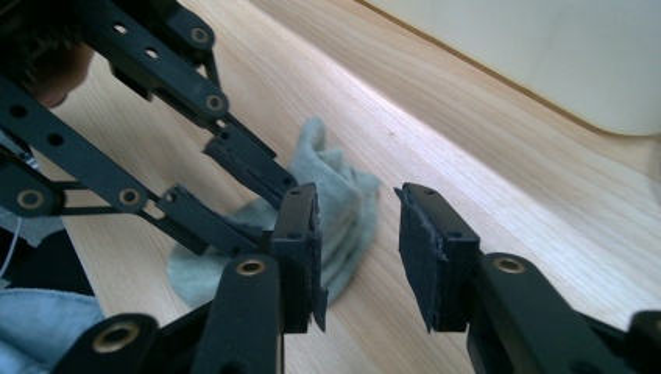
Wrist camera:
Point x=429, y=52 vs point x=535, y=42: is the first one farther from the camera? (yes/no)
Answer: Yes.
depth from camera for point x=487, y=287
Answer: About 7 cm.
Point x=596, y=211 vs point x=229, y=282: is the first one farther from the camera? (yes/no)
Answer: Yes.
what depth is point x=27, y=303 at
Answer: About 27 cm.
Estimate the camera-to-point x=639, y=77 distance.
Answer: About 12 cm.
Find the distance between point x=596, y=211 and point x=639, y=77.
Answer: About 5 cm.
